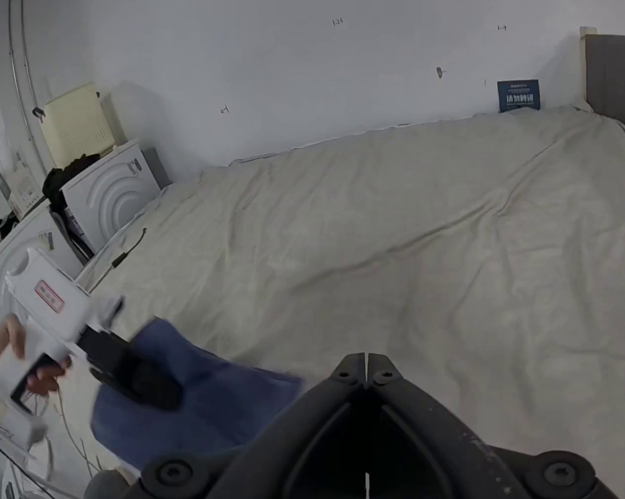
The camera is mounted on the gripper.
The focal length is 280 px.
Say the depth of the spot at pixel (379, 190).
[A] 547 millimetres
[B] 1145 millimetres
A
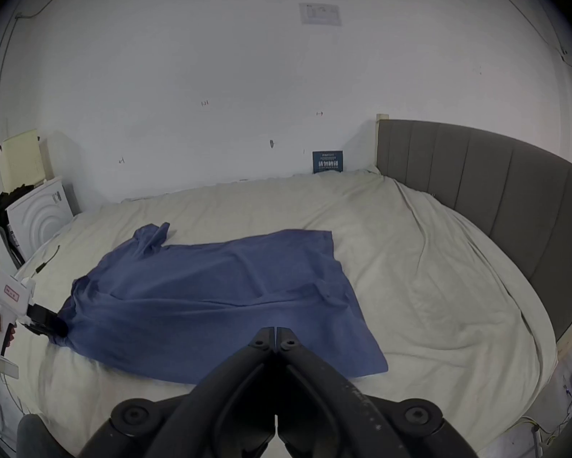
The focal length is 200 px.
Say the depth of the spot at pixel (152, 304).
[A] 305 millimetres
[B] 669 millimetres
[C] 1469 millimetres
A
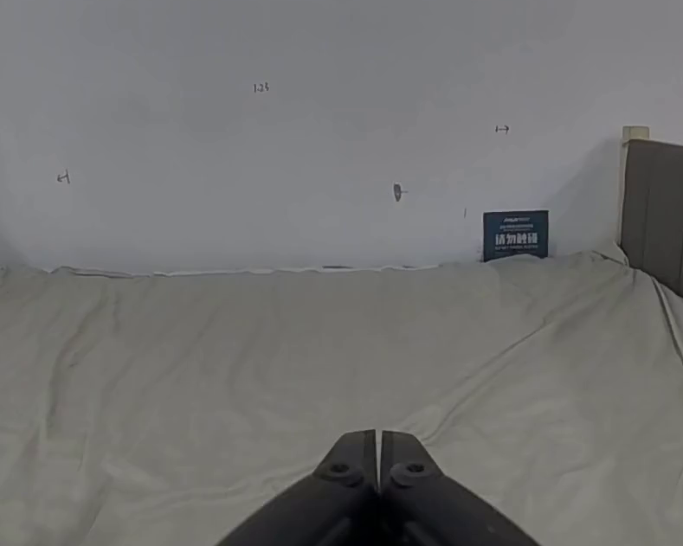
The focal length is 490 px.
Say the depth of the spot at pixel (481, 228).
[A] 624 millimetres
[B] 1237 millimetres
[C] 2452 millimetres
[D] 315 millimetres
B
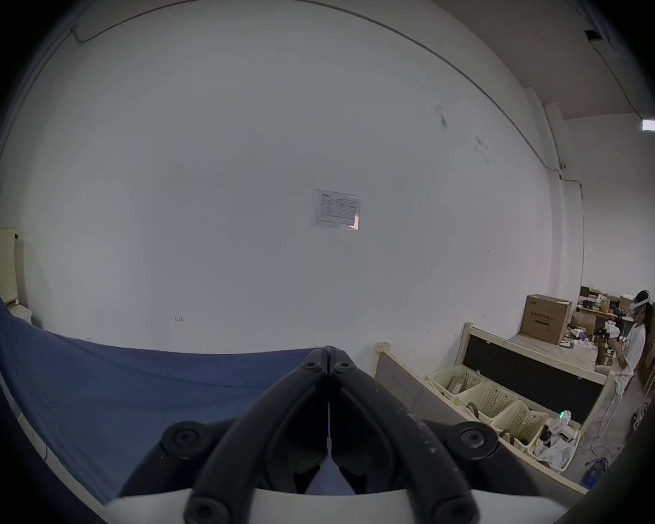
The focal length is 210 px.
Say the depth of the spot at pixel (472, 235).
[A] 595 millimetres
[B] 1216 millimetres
B
